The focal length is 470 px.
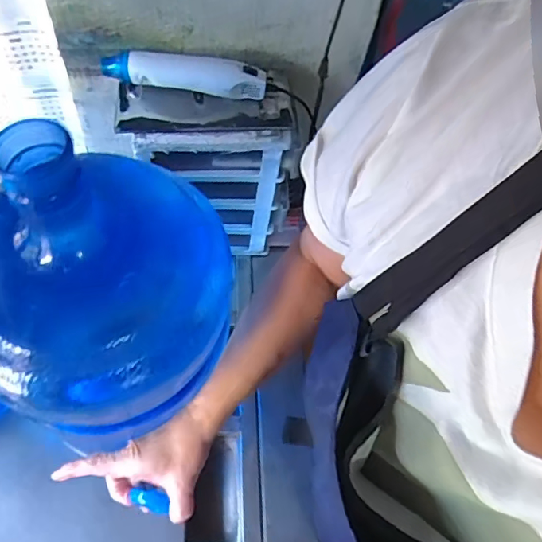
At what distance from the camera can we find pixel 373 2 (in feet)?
2.15

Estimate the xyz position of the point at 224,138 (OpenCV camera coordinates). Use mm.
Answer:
(-65, -173, 632)

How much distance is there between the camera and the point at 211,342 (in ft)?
1.36

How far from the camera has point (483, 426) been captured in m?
0.24

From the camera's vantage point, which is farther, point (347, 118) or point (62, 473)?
point (62, 473)

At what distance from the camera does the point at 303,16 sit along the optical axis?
2.142 feet

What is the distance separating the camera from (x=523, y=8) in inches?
8.94

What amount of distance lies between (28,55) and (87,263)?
50.5 cm

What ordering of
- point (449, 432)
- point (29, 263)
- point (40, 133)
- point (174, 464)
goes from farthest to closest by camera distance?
point (174, 464), point (29, 263), point (40, 133), point (449, 432)

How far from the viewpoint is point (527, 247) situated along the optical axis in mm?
207

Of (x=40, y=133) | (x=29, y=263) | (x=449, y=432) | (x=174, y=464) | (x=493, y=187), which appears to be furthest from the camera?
(x=174, y=464)

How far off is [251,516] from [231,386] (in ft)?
0.94

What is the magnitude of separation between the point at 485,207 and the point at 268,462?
20.82 inches

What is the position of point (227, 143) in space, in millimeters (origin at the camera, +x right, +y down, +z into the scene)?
(-61, -166, 630)

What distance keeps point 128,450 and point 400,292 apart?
0.32m

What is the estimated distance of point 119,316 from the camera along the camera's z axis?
34.8cm

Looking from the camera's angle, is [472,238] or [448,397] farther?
[448,397]

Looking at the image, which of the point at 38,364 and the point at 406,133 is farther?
the point at 38,364

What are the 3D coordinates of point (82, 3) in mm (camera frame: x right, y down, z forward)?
(-239, -335, 586)

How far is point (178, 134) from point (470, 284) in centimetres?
48.9

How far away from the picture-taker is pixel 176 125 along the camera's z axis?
635mm

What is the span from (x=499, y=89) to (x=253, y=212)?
21.38 inches

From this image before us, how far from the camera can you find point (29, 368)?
32.7cm
